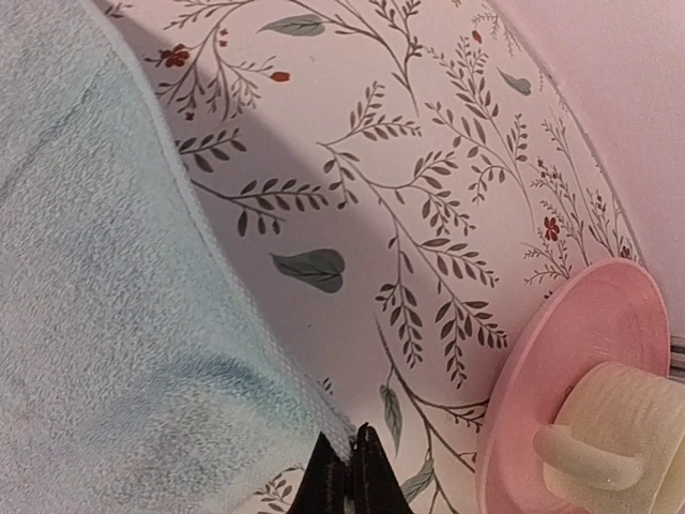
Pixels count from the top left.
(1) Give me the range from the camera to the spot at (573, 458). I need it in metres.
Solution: I'd estimate 0.132 metres.
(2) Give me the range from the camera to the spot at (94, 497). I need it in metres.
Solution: I'd estimate 0.122 metres.
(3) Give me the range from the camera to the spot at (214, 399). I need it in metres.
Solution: I'd estimate 0.136 metres.
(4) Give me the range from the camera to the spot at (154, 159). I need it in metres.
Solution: I'd estimate 0.140 metres.
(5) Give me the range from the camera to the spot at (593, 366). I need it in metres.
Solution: I'd estimate 0.194 metres.
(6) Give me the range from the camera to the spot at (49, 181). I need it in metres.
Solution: I'd estimate 0.130 metres.
